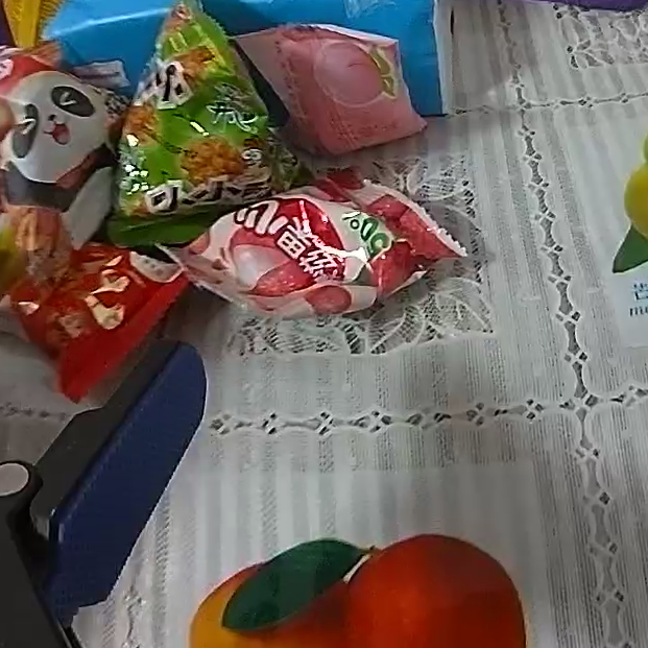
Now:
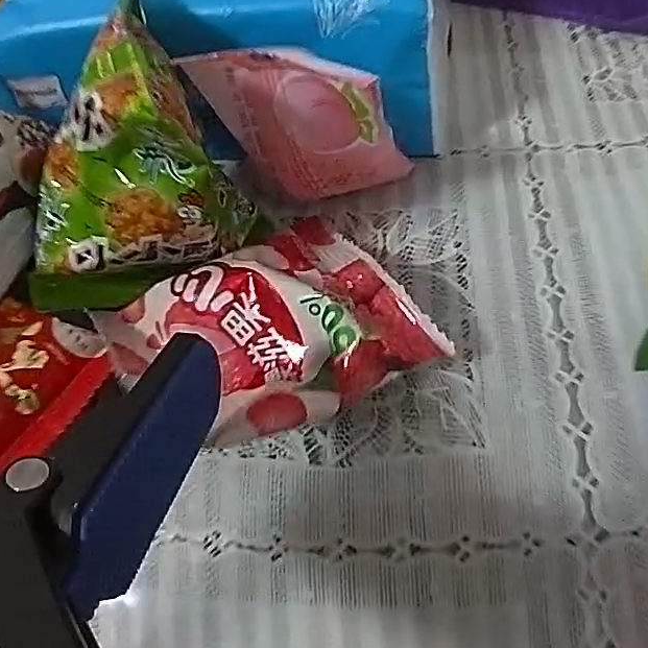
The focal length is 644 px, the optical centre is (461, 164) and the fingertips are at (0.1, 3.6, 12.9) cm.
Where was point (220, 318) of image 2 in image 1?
[276, 239]
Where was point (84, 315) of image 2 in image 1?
[157, 249]
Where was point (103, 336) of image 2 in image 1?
[176, 263]
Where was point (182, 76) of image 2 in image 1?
[239, 50]
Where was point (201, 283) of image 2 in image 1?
[260, 212]
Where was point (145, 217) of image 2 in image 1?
[215, 160]
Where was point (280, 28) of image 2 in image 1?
[315, 11]
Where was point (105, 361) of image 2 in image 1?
[178, 282]
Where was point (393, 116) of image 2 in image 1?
[410, 79]
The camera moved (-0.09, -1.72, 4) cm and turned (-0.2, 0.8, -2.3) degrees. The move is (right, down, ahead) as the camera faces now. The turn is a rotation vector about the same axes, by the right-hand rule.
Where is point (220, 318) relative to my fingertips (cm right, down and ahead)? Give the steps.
Same point in image 1: (276, 239)
Lens distortion: too large to triangulate
Depth ≈ 13.8 cm
Right of the camera ≈ -5.5 cm
Down from the camera ≈ 3.5 cm
Offset = (right, down, depth) − fingertips = (-5.5, 3.5, 13.8) − (0.1, 3.6, 12.9) = (-5.6, -0.1, 0.9) cm
Between the fingers? no
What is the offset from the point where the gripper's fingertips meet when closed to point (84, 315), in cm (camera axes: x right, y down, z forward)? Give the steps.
Same point in image 1: (157, 249)
Lens distortion: too large to triangulate
Depth ≈ 14.1 cm
Right of the camera ≈ -9.7 cm
Down from the camera ≈ 3.9 cm
Offset = (right, down, depth) − fingertips = (-9.7, 3.9, 14.1) − (0.1, 3.6, 12.9) = (-9.8, 0.3, 1.2) cm
Between the fingers? no
